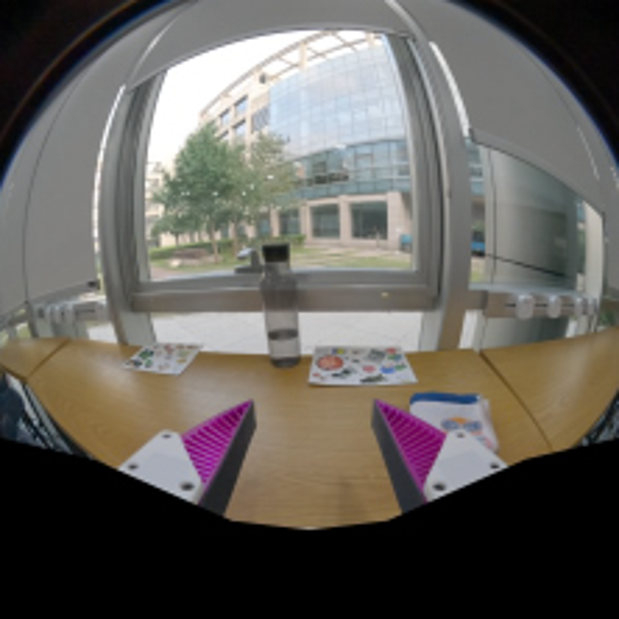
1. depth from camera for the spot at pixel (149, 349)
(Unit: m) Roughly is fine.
0.58 metres from the camera.
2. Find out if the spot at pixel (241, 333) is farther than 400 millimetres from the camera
Yes
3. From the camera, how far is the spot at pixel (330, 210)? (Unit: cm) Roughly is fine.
It's 56 centimetres away.
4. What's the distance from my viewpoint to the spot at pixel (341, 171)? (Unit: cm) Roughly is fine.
It's 52 centimetres away.
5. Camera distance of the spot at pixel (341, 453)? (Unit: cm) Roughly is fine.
Depth: 29 centimetres.
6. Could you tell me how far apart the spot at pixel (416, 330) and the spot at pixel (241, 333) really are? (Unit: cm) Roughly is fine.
About 52 centimetres.
